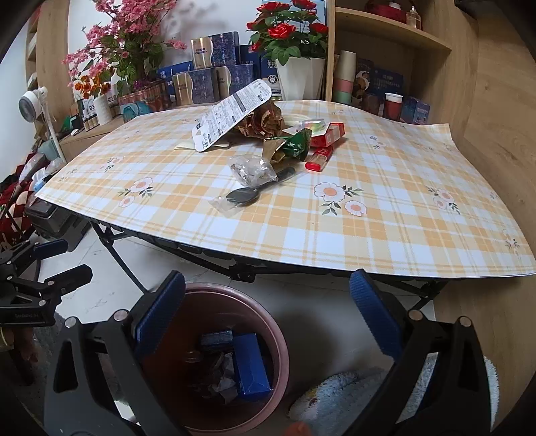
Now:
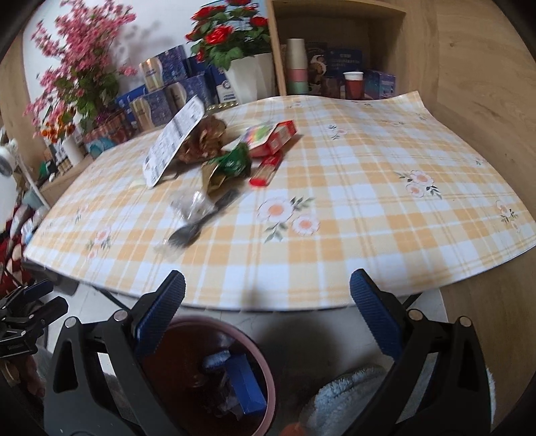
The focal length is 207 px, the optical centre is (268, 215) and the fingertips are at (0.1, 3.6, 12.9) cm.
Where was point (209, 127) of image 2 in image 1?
[272, 110]
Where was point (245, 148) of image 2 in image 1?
[308, 134]
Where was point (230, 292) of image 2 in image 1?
[291, 250]
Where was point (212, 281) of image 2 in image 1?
[272, 239]
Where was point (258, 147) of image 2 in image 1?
[315, 137]
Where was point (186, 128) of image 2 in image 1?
[250, 104]
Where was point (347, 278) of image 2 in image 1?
[391, 255]
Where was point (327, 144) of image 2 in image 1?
[369, 151]
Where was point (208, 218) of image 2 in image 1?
[268, 185]
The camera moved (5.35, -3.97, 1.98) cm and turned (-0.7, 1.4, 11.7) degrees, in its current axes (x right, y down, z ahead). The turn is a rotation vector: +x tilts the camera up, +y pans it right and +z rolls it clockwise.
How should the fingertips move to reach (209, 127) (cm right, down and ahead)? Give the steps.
In image 1: (272, 110)
Lens distortion: too large to triangulate
Depth by eye: about 28.8 cm
Right of the camera: about -9.0 cm
Down from the camera: about -13.5 cm
From the fingertips = (right, down, depth) - fingertips = (-9.0, -13.5, 28.8) - (0.1, 3.6, 12.9) = (-9.1, -17.1, 15.9) cm
Is that point where the fingertips would close? no
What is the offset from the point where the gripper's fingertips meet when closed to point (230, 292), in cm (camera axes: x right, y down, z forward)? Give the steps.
In image 1: (291, 250)
Lens distortion: small
Without the rotation = (291, 250) rotated by (0.7, -1.4, -11.7) degrees = (292, 242)
Disparity in x = 292 - 230 = 62 px
Pixels from centre = 292 - 268 = 24 px
Depth = (focal length * move right - pixels from centre * move ahead) / disparity = (207 * 5.35 - 24 * 1.98) / 62 = (1107.45 - 47.52) / 62 = 1059.93 / 62 = 17.1 cm
Right of the camera: about -3.4 cm
Down from the camera: about 6.8 cm
From the fingertips = (right, down, depth) - fingertips = (-3.4, 6.8, 17.1) - (0.1, 3.6, 12.9) = (-3.5, 3.2, 4.2) cm
Is that point where the fingertips would close? no
